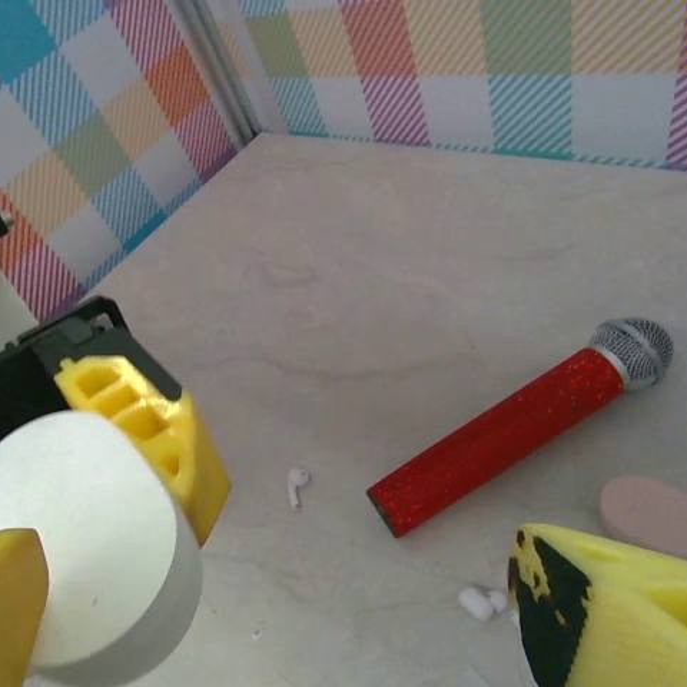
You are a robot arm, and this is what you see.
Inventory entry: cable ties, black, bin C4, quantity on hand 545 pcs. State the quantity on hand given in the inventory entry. 545 pcs
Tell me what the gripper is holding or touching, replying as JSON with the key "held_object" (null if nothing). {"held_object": "white rounded object with a flat face"}
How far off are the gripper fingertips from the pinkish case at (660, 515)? 0.325 m.
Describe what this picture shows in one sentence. A camera view past yellow and black gripper parts shows a pale marbled surface with a red microphone, small white earbud-like items, a pinkish rounded object and a white rounded object, with colourful plaid material behind.
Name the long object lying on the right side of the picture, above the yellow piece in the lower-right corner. It is a red, glittery microphone with a silver mesh head.
